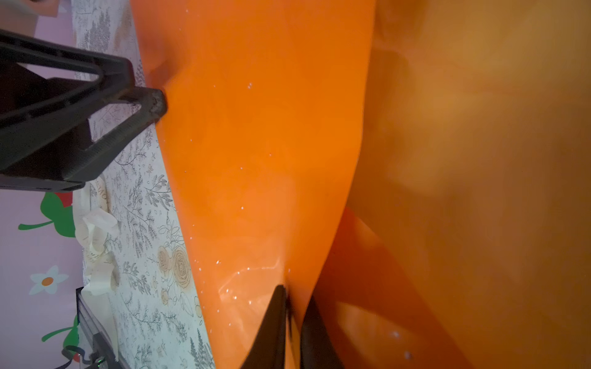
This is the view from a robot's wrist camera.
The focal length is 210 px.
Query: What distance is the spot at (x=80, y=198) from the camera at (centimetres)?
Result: Roughly 42 cm from the viewpoint.
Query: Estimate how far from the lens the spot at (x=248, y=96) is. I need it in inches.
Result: It's about 4 in away.
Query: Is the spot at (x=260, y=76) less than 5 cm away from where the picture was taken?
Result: No.
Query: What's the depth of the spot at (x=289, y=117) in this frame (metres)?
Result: It's 0.09 m away.
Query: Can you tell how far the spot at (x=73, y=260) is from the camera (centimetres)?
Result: 54 cm, roughly.
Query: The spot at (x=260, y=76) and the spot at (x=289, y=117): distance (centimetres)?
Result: Looks like 3 cm.
